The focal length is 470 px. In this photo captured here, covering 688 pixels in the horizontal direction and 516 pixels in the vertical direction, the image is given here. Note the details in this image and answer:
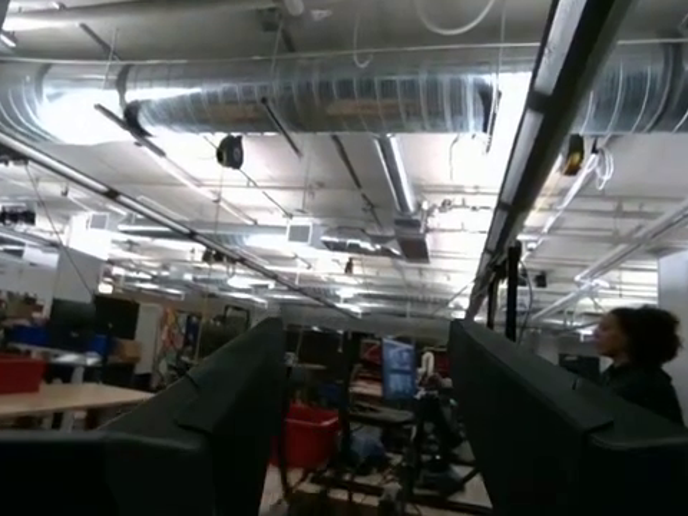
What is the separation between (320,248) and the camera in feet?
18.88

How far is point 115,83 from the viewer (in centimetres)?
287.2

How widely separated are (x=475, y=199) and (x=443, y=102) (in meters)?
2.24

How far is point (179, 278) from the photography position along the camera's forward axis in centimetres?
562.7

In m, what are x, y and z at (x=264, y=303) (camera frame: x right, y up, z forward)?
(-0.987, -0.557, 5.714)

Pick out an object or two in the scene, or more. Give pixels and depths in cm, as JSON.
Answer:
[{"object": "person", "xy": [637, 364], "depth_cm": 200.3}]

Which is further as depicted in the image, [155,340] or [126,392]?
[155,340]

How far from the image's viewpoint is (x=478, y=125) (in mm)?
2576

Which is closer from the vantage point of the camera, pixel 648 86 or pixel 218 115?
pixel 648 86

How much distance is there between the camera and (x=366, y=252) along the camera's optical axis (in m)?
5.74

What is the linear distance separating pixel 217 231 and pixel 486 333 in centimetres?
577.9

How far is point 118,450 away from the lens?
3.5cm

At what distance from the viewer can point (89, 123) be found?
121.41 inches

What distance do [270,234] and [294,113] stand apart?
3028mm

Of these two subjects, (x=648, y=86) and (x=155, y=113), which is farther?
(x=155, y=113)

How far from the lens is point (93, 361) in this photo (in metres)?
4.40

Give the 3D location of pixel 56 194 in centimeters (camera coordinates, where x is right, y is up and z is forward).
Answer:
(-330.4, 73.4, 520.1)

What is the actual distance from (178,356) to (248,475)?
5.67 meters
